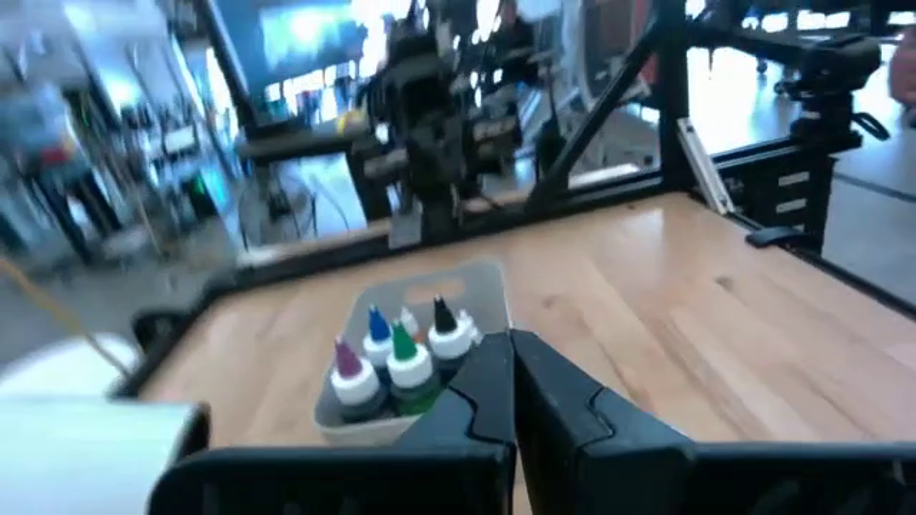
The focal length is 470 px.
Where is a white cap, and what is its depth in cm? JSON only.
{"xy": [411, 371], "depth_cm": 28.7}
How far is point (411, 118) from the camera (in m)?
0.488
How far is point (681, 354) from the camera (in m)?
0.393
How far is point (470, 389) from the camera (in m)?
0.075
